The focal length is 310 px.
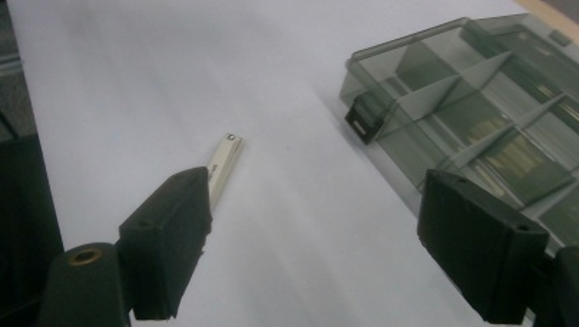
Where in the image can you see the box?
(485, 93)

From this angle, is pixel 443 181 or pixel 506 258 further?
pixel 443 181

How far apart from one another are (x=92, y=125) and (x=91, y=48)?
79 mm

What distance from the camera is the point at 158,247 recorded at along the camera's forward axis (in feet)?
0.212

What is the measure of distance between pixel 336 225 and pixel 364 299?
4.4cm

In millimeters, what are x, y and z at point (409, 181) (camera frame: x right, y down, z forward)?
(83, 12, 217)

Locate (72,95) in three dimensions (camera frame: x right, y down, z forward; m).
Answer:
(-0.156, -0.049, 0.220)

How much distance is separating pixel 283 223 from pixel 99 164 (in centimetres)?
12.2

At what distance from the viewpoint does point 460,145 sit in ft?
0.785

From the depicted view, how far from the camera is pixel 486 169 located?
23.1 centimetres

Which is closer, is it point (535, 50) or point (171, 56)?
point (171, 56)

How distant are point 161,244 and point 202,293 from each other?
0.112 metres

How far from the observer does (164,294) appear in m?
0.067

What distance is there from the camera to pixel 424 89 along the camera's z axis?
8.11 inches

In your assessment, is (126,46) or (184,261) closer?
(184,261)

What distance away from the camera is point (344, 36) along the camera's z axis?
29.7 centimetres

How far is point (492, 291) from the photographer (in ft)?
0.227

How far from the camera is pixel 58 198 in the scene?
0.594 ft
